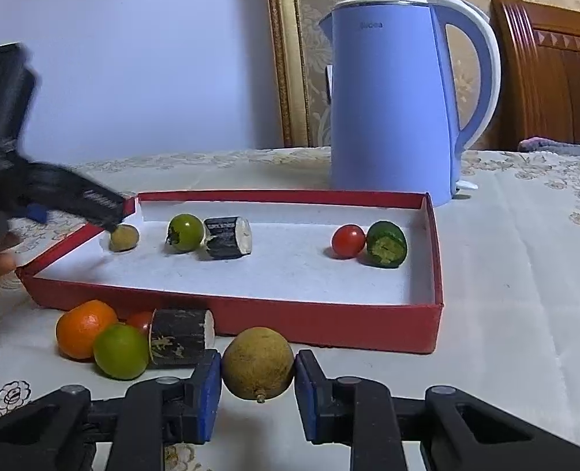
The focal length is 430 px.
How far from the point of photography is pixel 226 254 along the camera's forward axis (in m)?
0.36

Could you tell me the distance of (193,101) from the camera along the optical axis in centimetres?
116.4

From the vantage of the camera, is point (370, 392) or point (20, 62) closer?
point (370, 392)

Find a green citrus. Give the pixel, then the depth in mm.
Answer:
[120, 350], 225 mm

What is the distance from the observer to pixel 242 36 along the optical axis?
43.15 inches

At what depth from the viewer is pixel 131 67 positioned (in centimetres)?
111.9

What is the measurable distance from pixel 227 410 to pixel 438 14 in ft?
1.38

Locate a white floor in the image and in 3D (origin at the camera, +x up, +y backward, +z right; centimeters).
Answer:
[512,325], at (-5.6, -25.1, 14.6)

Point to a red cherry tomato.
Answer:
(347, 240)

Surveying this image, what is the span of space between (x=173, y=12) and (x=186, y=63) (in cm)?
15.6

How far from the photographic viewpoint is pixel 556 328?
242 mm

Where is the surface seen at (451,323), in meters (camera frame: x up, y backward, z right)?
(-0.056, -0.263, 0.105)

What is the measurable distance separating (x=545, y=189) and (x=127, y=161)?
748 millimetres

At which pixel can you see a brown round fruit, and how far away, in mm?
[257, 363], 130 mm

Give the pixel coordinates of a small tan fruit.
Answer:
(124, 238)

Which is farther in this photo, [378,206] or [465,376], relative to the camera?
[378,206]

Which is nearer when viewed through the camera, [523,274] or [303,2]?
[523,274]

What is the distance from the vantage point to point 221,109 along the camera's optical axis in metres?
1.17

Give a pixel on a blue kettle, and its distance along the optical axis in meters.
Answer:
(395, 98), 0.424 meters

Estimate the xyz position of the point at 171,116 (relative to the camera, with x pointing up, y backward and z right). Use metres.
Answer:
(0.346, -1.176, -0.335)

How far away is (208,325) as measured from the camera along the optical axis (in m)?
0.25

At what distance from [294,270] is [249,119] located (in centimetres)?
92.4

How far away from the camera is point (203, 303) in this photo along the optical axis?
25.8 cm
